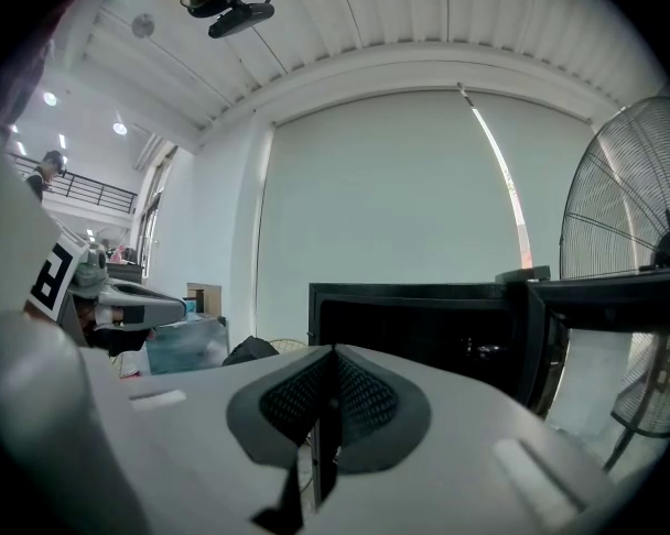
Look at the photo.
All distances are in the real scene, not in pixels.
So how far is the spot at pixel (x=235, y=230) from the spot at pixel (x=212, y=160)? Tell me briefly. Close to 102.2cm.
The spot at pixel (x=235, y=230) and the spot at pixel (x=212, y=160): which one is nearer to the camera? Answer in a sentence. The spot at pixel (x=235, y=230) is the nearer one.
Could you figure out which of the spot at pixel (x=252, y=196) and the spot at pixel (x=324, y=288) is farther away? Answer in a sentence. I'd go with the spot at pixel (x=252, y=196).
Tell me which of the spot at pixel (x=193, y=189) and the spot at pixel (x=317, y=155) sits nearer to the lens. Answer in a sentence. The spot at pixel (x=317, y=155) is closer.
